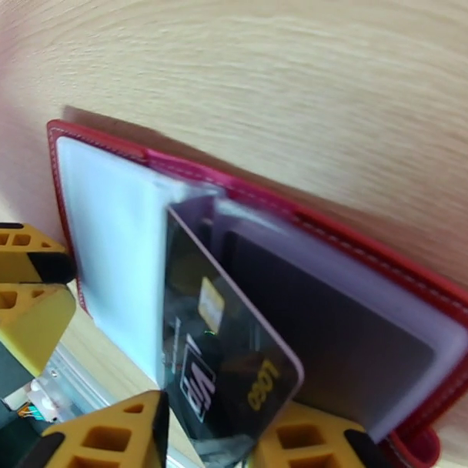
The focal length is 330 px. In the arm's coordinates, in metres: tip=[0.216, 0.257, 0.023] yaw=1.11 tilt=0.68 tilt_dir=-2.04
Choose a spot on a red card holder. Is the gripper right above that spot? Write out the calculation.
Red card holder: at (412, 446)
Spot straight below the gripper: (208, 403)
Gap right in the image ~ 0.063 m
Gap up in the image ~ 0.009 m (measured in the arm's xy plane; from this camera angle, the point appears below the landing spot)
Image right, in the arm's axes = (cos(yaw), sin(yaw)) = (cos(1.11), sin(1.11)) = (0.445, 0.896)
Image up, in the arm's axes = (-sin(yaw), cos(yaw)) = (-0.896, 0.445)
Move = gap right * image right + gap up * image up = 0.063 * (0.445, 0.896) + 0.009 * (-0.896, 0.445) = (0.020, 0.060) m
Goal = tip + move = (0.216, 0.257) + (0.020, 0.060) = (0.236, 0.317) m
Length of the move = sqrt(0.020**2 + 0.060**2) = 0.063 m
Lined up (within 0.02 m)? 0.063 >= 0.02, so no
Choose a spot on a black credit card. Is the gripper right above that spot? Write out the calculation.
Black credit card: at (232, 372)
Spot straight below the gripper: (208, 403)
Gap right in the image ~ 0.011 m
Gap up in the image ~ 0.029 m
Image right, in the arm's axes = (cos(yaw), sin(yaw)) = (cos(1.11), sin(1.11)) = (0.445, 0.896)
Image up, in the arm's axes = (-sin(yaw), cos(yaw)) = (-0.896, 0.445)
Move = gap right * image right + gap up * image up = 0.011 * (0.445, 0.896) + 0.029 * (-0.896, 0.445) = (-0.021, 0.023) m
Goal = tip + move = (0.216, 0.257) + (-0.021, 0.023) = (0.195, 0.280) m
Length of the move = sqrt((-0.021)**2 + 0.023**2) = 0.031 m
Lined up (within 0.02 m)? 0.031 >= 0.02, so no
